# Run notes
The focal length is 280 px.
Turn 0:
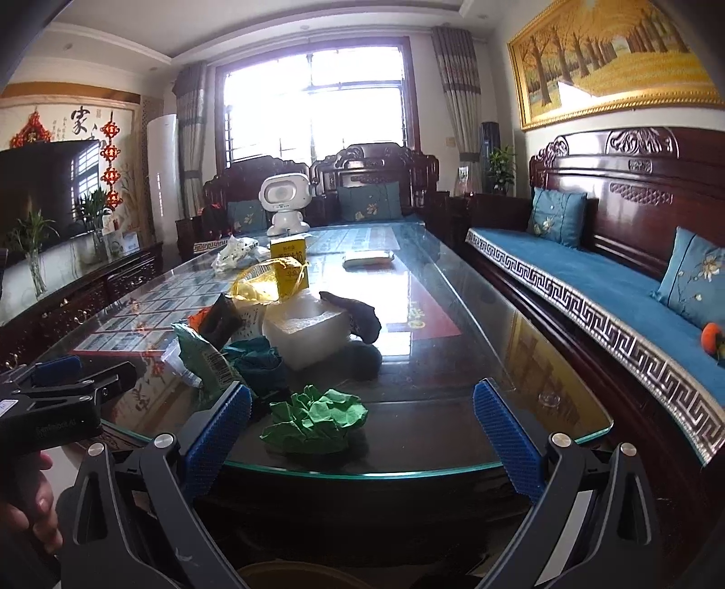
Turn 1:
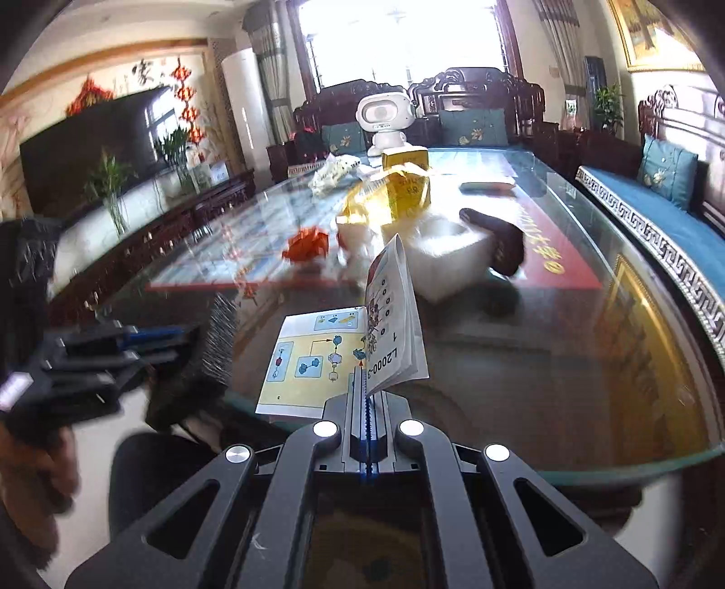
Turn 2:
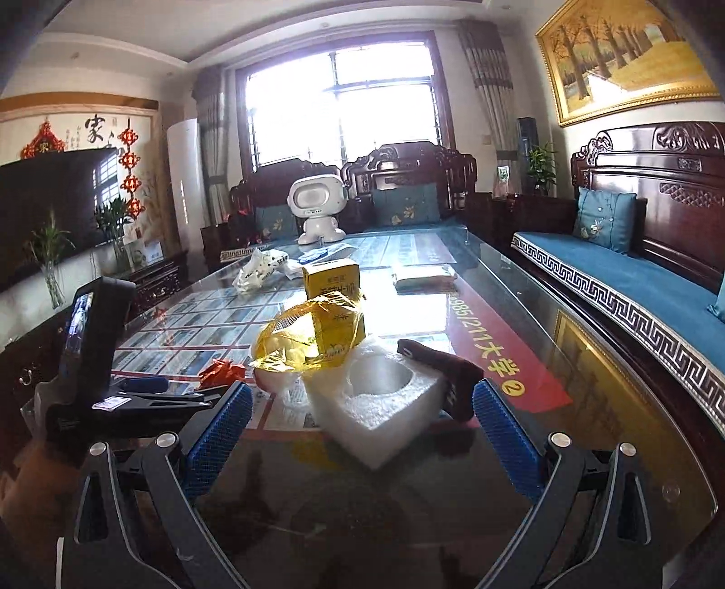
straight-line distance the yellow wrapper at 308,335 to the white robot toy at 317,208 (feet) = 3.3
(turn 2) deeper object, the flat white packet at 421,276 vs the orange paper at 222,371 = flat white packet
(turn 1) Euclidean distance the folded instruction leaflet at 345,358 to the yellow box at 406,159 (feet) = 0.8
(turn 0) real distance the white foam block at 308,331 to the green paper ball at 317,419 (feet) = 0.4
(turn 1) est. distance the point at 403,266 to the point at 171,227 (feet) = 5.5
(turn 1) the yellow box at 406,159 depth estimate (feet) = 0.9
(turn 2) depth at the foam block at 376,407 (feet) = 0.6
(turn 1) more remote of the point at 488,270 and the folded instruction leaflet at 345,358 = point at 488,270
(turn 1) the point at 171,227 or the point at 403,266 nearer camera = point at 403,266
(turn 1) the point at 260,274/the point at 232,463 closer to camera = point at 232,463
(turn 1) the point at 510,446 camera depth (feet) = 0.4
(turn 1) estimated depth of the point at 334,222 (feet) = 1.5
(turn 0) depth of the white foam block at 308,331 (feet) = 0.9
